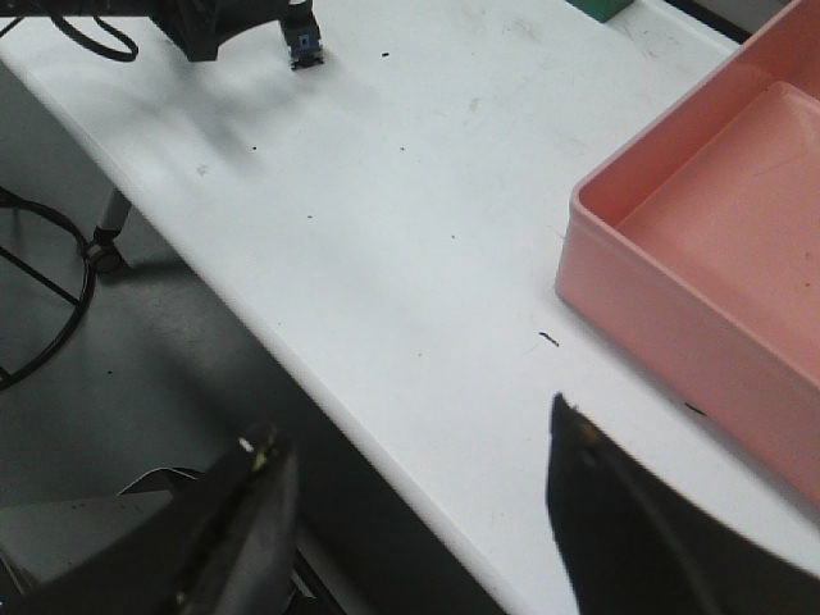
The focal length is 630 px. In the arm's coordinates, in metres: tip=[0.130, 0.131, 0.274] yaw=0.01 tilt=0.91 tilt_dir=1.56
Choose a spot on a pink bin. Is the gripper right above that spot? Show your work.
Pink bin: pixel (689, 259)
Spot straight below the gripper: (412, 607)
Error right in the picture ~ 0.198 m
Error up in the picture ~ 0.218 m
Picture right, in the arm's axes = (cos(yaw), sin(yaw)) = (cos(0.01), sin(0.01)) = (1.000, 0.010)
Picture up, in the arm's axes = (-sin(yaw), cos(yaw)) = (-0.010, 1.000)
Move = error right * picture right + error up * picture up = 0.198 * (1.000, 0.010) + 0.218 * (-0.010, 1.000) = (0.196, 0.220) m
Goal = tip + move = (0.130, 0.131) + (0.196, 0.220) = (0.326, 0.351) m
Length of the move = sqrt(0.196**2 + 0.220**2) = 0.295 m
Lined up (within 0.02 m)? 0.295 >= 0.02, so no
